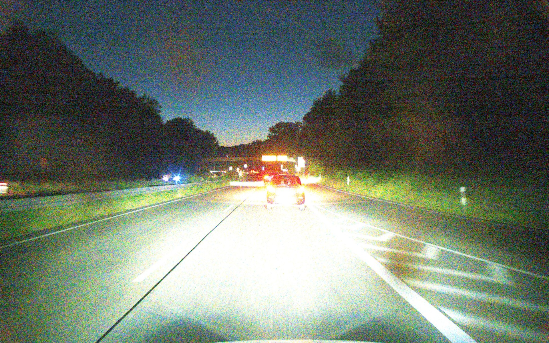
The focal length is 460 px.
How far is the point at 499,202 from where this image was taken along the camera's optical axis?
1866 cm

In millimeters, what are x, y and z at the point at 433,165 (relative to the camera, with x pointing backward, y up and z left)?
(-28875, 171, -9674)

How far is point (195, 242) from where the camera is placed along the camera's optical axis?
1008cm

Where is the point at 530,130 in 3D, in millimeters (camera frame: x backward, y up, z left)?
(-20075, 1577, -10944)

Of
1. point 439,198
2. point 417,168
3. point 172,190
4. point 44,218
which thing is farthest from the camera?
point 417,168

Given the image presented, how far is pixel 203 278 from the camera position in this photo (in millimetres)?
6773

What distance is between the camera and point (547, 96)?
17.6 meters

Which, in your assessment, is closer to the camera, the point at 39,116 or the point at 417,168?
the point at 417,168

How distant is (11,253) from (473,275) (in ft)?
26.9

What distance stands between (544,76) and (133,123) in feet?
230

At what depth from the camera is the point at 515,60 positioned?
20.2m

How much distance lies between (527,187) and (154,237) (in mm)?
16319

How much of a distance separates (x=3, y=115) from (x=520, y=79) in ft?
162

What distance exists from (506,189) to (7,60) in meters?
47.4

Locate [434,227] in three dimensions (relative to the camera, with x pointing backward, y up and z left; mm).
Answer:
(-13802, -1680, -4641)

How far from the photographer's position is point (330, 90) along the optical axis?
77770mm

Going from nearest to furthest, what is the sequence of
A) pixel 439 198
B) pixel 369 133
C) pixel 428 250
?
pixel 428 250 < pixel 439 198 < pixel 369 133

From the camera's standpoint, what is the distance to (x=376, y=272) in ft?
24.1

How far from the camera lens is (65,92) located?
57587 millimetres

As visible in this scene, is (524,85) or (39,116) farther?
(39,116)

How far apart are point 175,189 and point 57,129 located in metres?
35.6

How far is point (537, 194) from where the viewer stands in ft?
61.1
